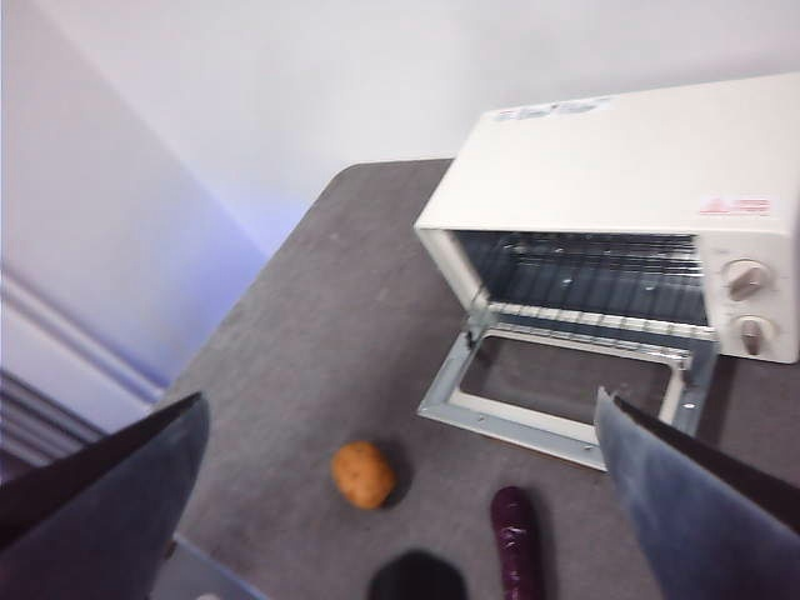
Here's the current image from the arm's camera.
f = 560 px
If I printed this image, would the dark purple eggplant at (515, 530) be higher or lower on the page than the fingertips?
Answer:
In the image, the dark purple eggplant at (515, 530) appears lower than the fingertips.
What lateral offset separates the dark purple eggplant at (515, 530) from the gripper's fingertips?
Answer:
About 11 mm to the right.
